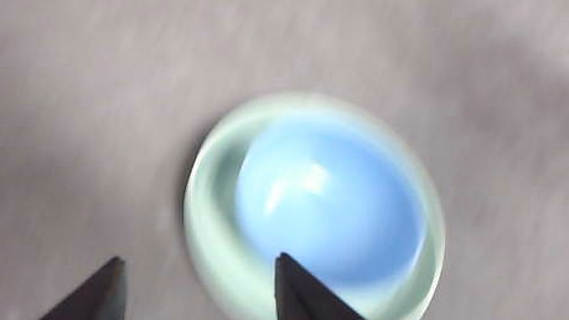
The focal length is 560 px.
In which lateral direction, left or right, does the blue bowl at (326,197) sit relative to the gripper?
Right!
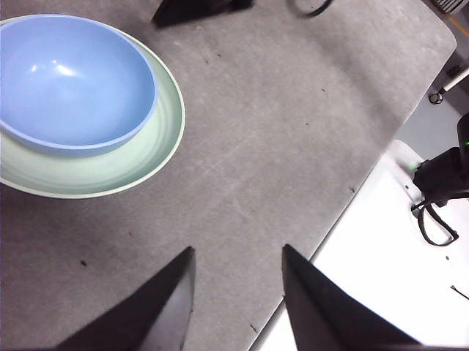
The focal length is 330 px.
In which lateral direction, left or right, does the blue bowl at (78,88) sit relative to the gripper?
Left!
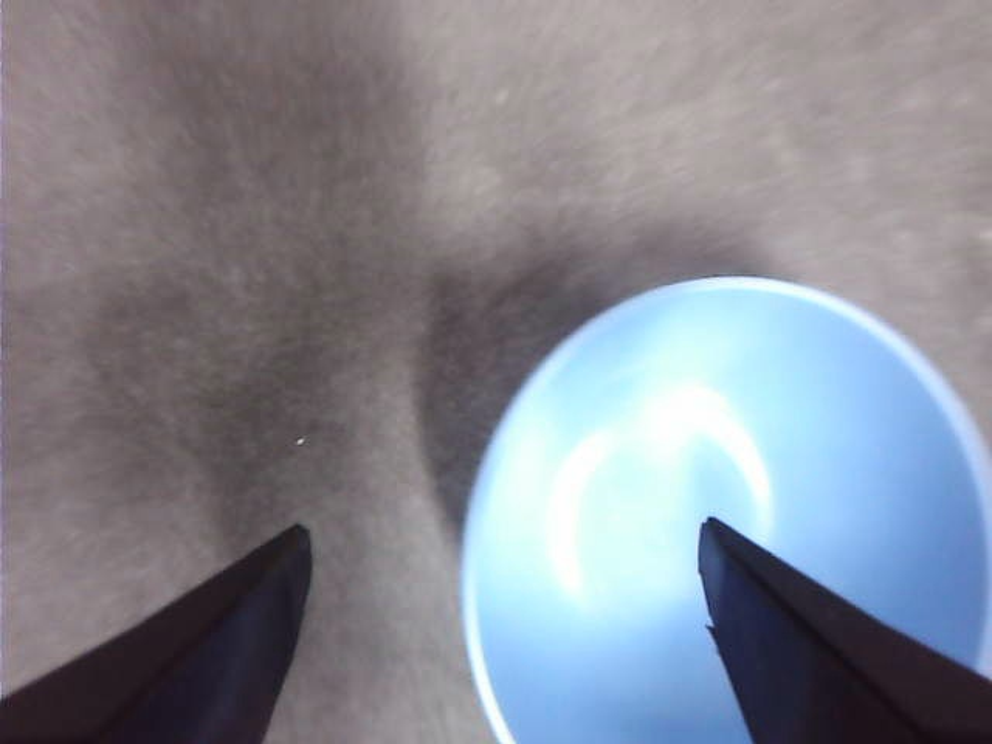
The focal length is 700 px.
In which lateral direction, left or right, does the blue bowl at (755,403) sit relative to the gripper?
Right!
